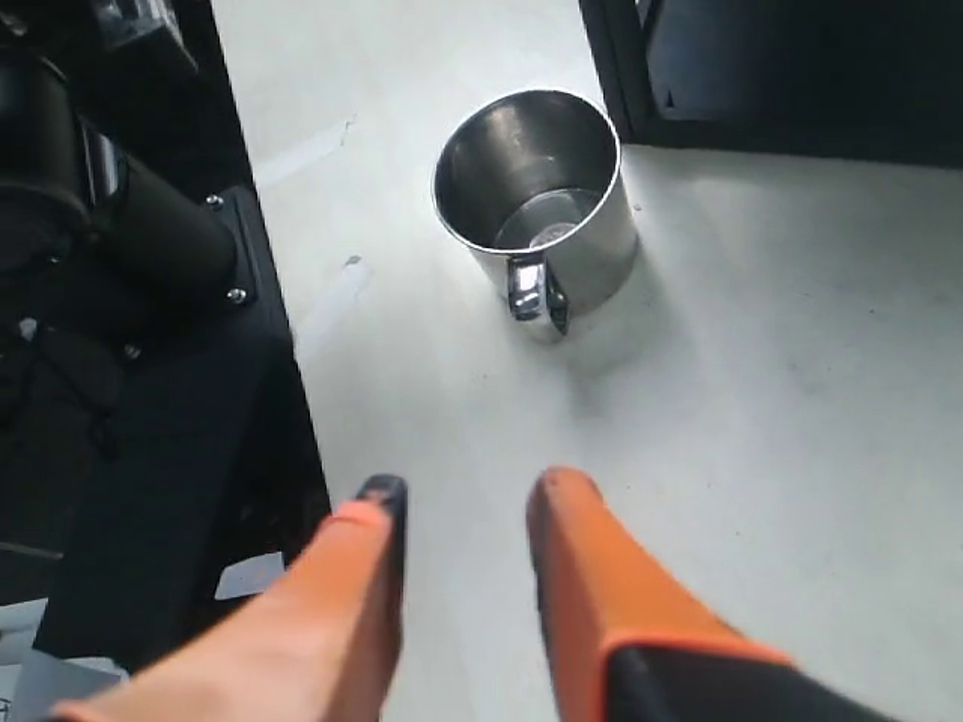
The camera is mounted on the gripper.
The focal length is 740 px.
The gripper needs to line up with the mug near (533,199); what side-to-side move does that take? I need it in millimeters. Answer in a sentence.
With respect to the gripper tips, the lateral displacement of the mug near (533,199) is 33 mm to the right.
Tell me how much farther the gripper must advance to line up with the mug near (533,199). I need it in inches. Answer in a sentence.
Along where the gripper points, the separation between its tips and the mug near (533,199) is 11.5 in.
